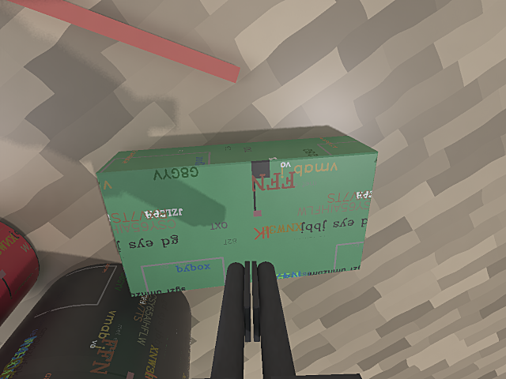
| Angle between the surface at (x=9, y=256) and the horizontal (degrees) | 90° |
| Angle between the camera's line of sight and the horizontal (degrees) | 65° |
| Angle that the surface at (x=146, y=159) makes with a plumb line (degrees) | 0° |
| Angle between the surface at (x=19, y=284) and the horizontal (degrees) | 90° |
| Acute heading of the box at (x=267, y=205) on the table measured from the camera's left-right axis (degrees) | 2° |
